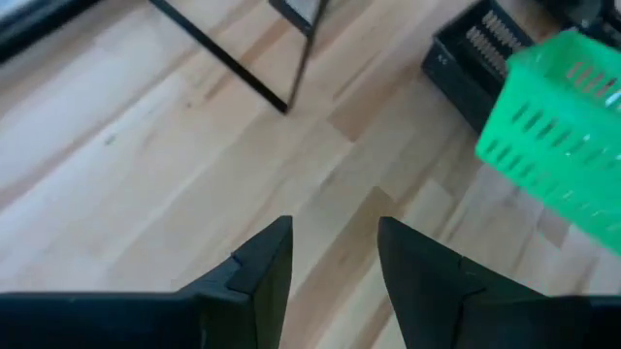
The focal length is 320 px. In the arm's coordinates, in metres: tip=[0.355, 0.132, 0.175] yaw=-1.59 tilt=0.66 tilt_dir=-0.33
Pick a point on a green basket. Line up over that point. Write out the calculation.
Green basket: pixel (550, 137)
Spot straight below the gripper: (276, 253)
Error right in the picture ≈ 0.119 m
Error up in the picture ≈ 0.052 m
Picture right, in the arm's axes = (cos(yaw), sin(yaw)) = (cos(-1.59), sin(-1.59)) = (-0.019, -1.000)
Picture up, in the arm's axes = (-sin(yaw), cos(yaw)) = (1.000, -0.019)
Move = error right * picture right + error up * picture up = 0.119 * (-0.019, -1.000) + 0.052 * (1.000, -0.019) = (0.050, -0.120) m
Goal = tip + move = (0.355, 0.132) + (0.050, -0.120) = (0.405, 0.012) m
Length of the move = sqrt(0.050^2 + (-0.120)^2) = 0.130 m
Lined up already (within 0.02 m)? 0.130 >= 0.02, so no
